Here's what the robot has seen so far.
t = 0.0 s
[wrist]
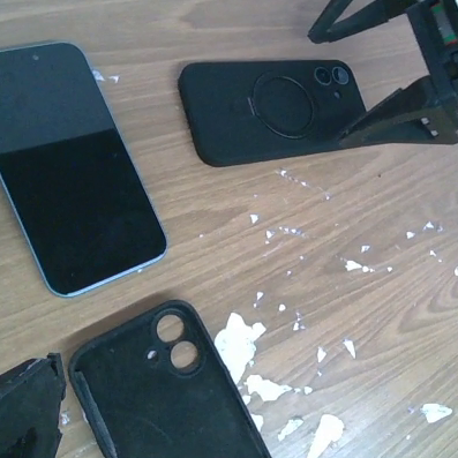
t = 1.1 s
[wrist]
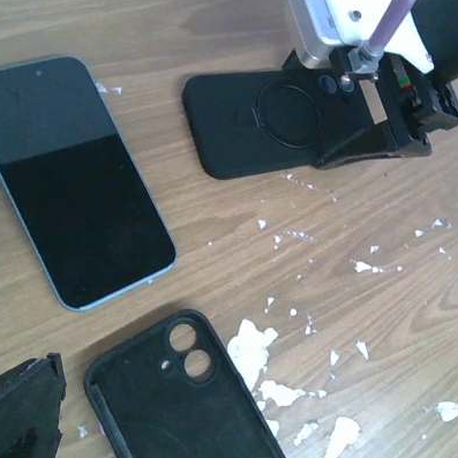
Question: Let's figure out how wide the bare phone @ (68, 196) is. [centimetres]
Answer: ~7.0 centimeters

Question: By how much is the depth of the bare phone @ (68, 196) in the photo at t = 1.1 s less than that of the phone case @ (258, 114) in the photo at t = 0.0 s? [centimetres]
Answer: 6.6 centimeters

